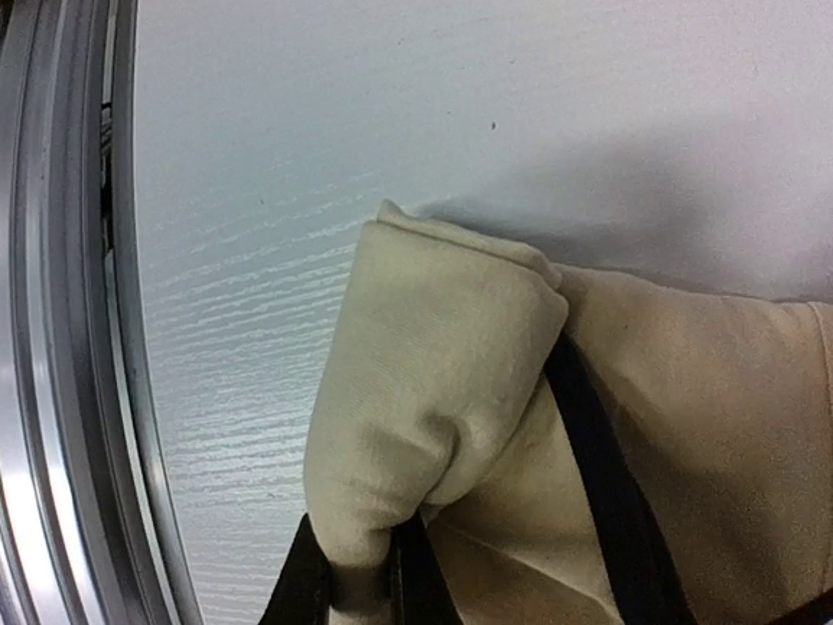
Prompt: In Hebrew reading order, which of the cream underwear @ (487, 365) or the aluminium rail @ (39, 365) would be read last?
Response: the aluminium rail

Prompt: A robot reported the aluminium rail @ (39, 365) as the more distant object compared with the cream underwear @ (487, 365). Was that report accurate?
Response: yes

Prompt: Which edge should a side-to-side scan start from, left or right, if the aluminium rail @ (39, 365) is meant to come after the cream underwear @ (487, 365)?
Response: right

